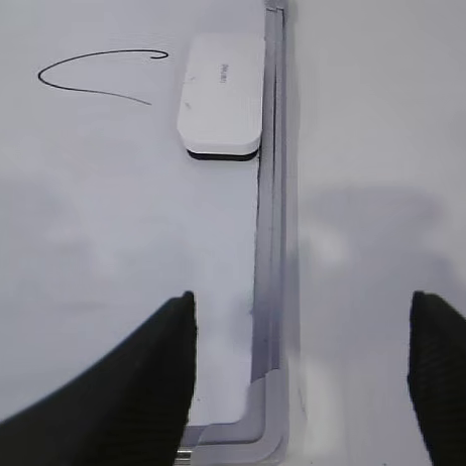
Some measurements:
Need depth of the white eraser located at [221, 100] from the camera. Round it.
37cm.
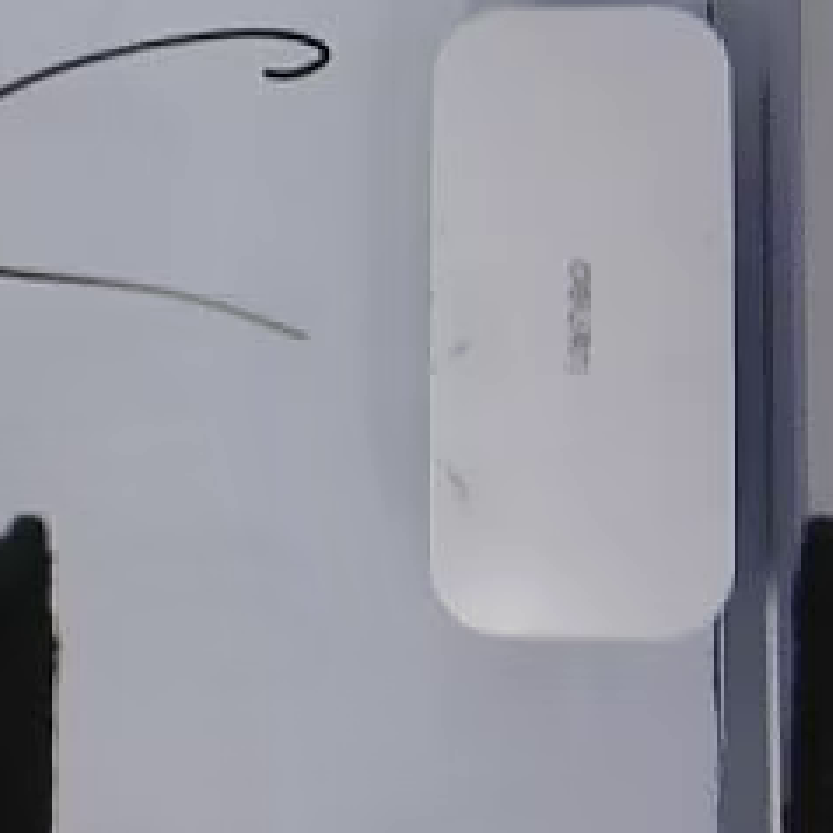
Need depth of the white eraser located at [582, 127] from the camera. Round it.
35cm.
